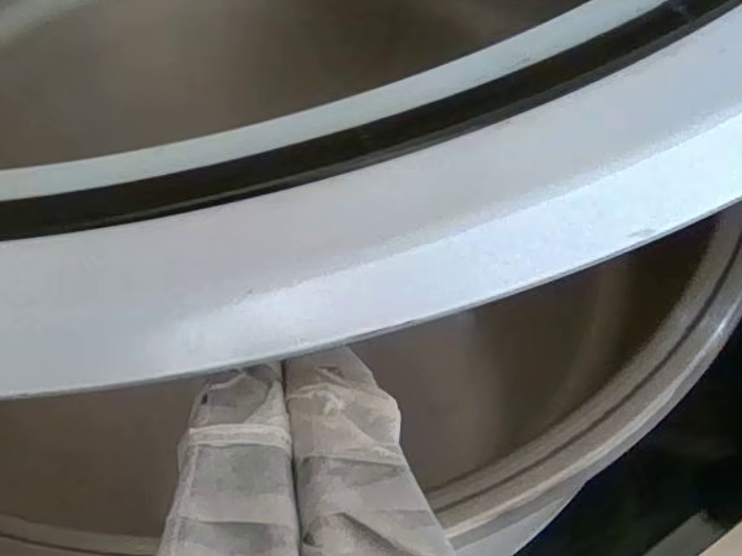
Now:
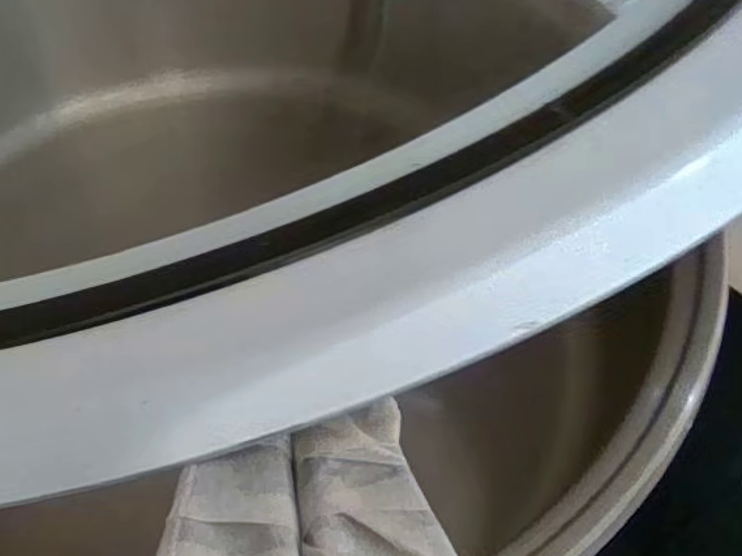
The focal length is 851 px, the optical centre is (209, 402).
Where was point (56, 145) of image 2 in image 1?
[73, 16]
